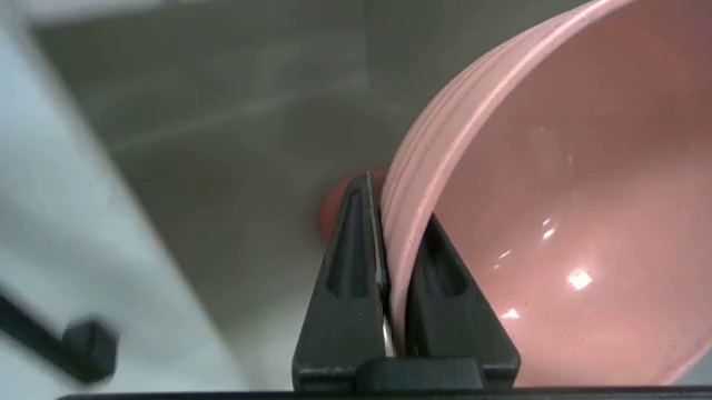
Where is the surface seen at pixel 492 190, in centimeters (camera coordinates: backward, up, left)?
(-14.4, 0.6, -5.5)

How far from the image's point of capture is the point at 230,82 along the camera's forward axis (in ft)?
2.103

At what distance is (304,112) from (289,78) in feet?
0.333

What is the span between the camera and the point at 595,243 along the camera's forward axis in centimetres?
15.4

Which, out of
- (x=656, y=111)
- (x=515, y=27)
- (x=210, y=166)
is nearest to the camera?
(x=656, y=111)

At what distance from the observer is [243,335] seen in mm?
327

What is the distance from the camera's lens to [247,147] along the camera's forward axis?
1.814 ft

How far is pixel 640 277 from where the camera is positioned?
146 millimetres

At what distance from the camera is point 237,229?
0.424m

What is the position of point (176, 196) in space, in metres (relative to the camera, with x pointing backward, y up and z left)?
(-0.463, 0.011, 0.230)

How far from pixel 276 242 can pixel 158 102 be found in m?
0.377

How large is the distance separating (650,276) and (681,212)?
0.091 ft

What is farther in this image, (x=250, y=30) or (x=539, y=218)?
(x=250, y=30)

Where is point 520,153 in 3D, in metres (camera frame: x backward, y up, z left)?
(-0.140, 0.020, -0.065)

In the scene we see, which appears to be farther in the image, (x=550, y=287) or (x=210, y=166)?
(x=210, y=166)

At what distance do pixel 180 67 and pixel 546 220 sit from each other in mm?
610

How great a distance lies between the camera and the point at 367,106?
66.1cm

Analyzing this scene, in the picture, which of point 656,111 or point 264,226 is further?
point 264,226

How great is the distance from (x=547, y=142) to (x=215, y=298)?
32.5 centimetres

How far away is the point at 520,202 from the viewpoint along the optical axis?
0.150 meters

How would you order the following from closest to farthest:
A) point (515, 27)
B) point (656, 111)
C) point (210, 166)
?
point (656, 111)
point (515, 27)
point (210, 166)

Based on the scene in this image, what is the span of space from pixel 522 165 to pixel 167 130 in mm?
579

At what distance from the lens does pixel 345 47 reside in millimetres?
684
